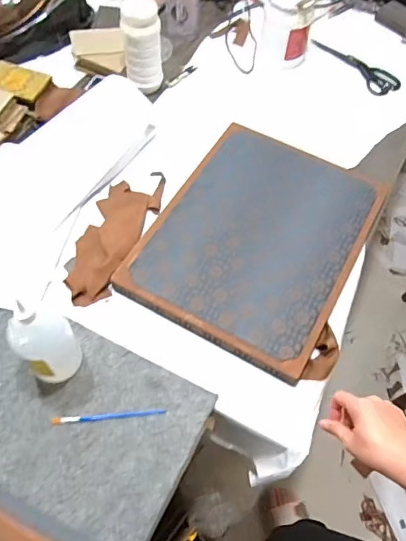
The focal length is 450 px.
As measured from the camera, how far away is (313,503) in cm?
131.2

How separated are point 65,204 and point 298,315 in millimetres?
492

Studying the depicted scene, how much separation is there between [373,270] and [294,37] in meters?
0.970

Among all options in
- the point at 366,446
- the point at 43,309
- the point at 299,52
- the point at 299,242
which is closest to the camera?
the point at 366,446

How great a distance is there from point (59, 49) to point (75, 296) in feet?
2.238

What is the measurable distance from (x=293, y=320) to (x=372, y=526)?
2.939 feet

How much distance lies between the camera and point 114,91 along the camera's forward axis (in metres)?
0.940

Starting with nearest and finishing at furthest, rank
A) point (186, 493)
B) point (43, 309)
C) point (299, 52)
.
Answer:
1. point (43, 309)
2. point (186, 493)
3. point (299, 52)

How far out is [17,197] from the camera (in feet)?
2.872

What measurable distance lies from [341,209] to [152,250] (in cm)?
36.5

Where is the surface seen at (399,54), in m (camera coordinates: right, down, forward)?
(0.513, -0.561, 1.170)

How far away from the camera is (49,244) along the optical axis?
82.9cm

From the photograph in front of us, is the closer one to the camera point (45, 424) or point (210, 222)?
point (45, 424)

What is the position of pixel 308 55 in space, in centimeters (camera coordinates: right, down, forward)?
(26.5, -54.1, 113.6)

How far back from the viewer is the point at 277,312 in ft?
2.434

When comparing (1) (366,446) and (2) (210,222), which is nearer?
(1) (366,446)

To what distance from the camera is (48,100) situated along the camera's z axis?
0.974 metres

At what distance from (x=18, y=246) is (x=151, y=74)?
0.482m

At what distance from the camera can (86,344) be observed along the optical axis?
2.368ft

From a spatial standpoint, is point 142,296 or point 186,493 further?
point 186,493

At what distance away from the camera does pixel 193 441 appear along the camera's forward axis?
64.8cm

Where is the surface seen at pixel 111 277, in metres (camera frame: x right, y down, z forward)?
(-0.156, 0.013, 0.765)

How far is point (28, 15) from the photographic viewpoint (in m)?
1.068
